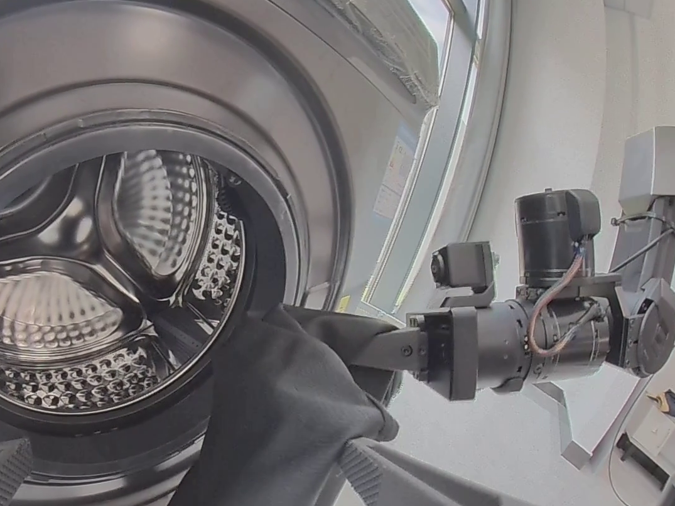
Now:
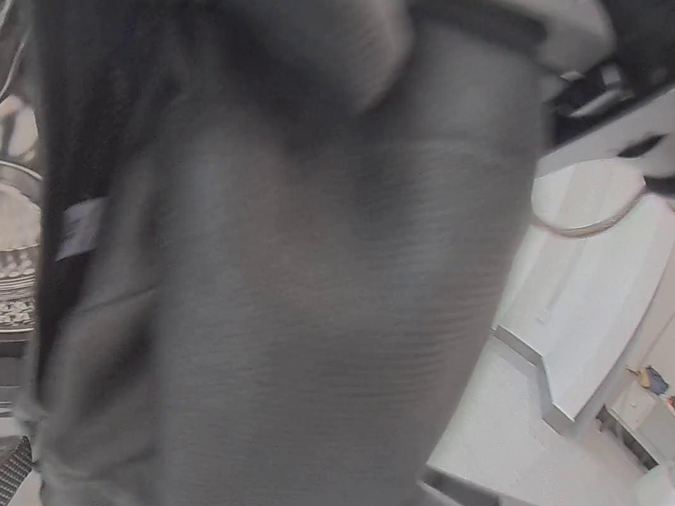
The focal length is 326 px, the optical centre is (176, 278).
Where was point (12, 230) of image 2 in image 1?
[64, 309]
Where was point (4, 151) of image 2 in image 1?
[64, 241]
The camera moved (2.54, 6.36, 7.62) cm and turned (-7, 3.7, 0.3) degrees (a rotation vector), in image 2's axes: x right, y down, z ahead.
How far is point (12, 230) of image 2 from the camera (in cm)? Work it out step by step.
Same point in image 1: (64, 309)
Lens distortion: too large to triangulate
Depth ≈ 45.2 cm
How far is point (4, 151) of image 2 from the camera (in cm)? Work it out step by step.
Same point in image 1: (64, 241)
Lens distortion: too large to triangulate
Depth ≈ 38.3 cm
